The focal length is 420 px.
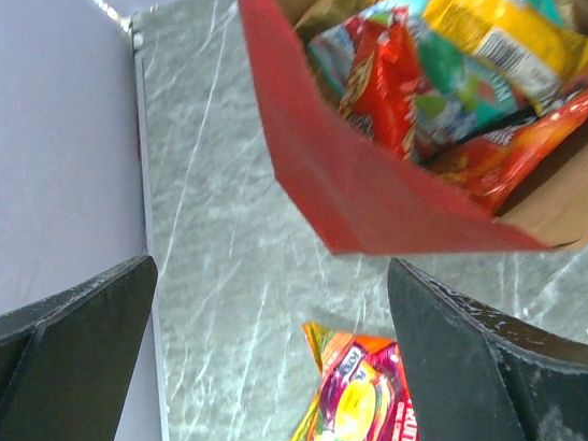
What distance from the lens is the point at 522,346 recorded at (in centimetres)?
7.6

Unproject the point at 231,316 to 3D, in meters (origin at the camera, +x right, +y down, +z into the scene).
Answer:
(-0.066, 0.102, 0.448)

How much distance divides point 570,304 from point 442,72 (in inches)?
9.08

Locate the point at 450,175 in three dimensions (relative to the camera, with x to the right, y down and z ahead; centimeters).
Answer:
(11.1, -3.2, 30.0)

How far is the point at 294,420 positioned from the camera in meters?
0.41

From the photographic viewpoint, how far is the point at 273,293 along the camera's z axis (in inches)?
17.34

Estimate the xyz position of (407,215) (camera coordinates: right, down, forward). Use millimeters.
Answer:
(57, -2, 212)

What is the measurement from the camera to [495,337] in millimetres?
77

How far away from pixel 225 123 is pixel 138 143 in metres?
0.14

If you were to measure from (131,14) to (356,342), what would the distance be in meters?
0.53

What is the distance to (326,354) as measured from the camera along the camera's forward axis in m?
0.38

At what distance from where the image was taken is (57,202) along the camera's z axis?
0.41m

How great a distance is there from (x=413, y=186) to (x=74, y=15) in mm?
491

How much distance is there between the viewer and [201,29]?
0.53 meters

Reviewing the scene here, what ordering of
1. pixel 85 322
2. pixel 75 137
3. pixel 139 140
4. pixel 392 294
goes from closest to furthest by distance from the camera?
pixel 85 322 < pixel 392 294 < pixel 75 137 < pixel 139 140

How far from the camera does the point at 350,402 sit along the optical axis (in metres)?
0.36

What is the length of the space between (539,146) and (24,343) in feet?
0.85

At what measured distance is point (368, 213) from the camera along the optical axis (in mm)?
249

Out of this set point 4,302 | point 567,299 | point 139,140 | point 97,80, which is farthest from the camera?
point 139,140

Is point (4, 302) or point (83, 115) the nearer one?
point (4, 302)

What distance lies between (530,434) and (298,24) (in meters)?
0.35

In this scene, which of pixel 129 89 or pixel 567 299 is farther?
pixel 129 89

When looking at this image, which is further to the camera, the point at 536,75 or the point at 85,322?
the point at 536,75
